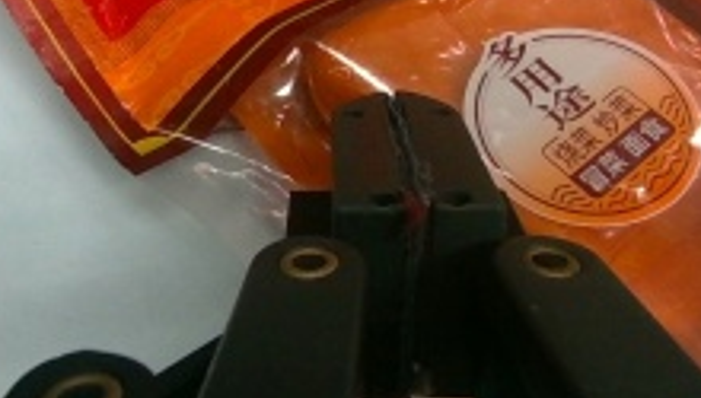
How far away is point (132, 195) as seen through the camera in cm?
11.6

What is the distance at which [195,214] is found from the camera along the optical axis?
116 mm

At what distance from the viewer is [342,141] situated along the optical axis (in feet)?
0.284

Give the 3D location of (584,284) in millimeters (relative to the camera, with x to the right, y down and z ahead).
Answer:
(22, 8, 68)

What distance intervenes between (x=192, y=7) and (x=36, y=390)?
8.4cm

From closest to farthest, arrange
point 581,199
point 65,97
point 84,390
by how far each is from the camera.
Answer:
point 84,390
point 581,199
point 65,97

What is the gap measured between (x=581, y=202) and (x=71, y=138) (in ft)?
0.281

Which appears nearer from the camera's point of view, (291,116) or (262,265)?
(262,265)

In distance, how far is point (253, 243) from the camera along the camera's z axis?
4.30 inches

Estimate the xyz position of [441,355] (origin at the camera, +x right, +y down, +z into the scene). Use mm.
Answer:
(10, 17, 78)

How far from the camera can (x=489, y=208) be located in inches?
2.97

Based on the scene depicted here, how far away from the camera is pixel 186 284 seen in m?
0.112

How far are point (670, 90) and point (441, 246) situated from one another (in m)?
0.058

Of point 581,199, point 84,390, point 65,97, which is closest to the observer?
point 84,390

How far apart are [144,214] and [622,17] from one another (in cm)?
8.8

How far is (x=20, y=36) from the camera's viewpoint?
0.424 feet

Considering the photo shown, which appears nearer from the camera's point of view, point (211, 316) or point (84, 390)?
point (84, 390)

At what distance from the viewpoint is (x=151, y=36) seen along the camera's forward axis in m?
0.121

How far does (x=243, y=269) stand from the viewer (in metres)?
0.113

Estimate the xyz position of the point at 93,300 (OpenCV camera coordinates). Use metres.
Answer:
(-0.040, 0.016, 0.109)

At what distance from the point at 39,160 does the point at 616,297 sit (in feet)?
0.314

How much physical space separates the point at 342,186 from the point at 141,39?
6.2cm

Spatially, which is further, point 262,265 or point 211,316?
point 211,316
